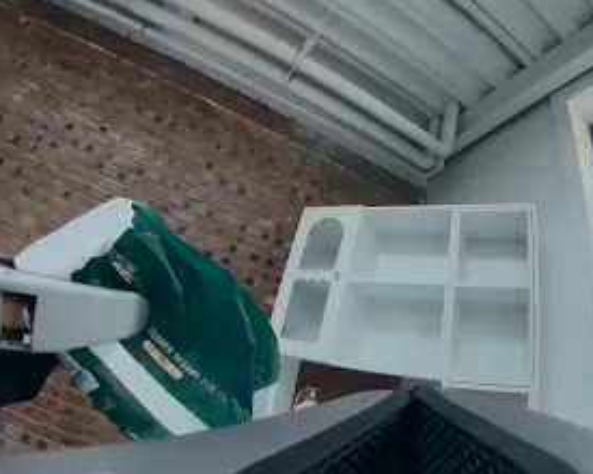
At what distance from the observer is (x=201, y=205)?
1627 mm

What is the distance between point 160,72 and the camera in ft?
5.675

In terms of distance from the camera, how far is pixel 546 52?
3.996ft

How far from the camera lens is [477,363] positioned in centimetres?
102.9

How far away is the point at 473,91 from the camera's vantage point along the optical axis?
1650 mm

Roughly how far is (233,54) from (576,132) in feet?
5.658

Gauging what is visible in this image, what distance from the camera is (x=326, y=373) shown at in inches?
61.50

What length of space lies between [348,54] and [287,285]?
1.365 metres

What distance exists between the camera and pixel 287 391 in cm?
138.3

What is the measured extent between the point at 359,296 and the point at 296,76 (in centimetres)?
116.5

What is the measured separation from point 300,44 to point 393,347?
172.8 cm

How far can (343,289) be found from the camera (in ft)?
3.989

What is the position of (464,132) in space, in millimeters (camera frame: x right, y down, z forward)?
(983, -649, 1723)

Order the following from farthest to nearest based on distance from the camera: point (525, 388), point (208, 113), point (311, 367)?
point (208, 113) → point (311, 367) → point (525, 388)

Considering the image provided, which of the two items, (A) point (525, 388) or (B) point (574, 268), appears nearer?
(A) point (525, 388)

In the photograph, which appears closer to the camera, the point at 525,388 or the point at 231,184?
the point at 525,388

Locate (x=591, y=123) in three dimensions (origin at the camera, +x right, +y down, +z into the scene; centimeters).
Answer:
(146.4, -60.7, 114.8)
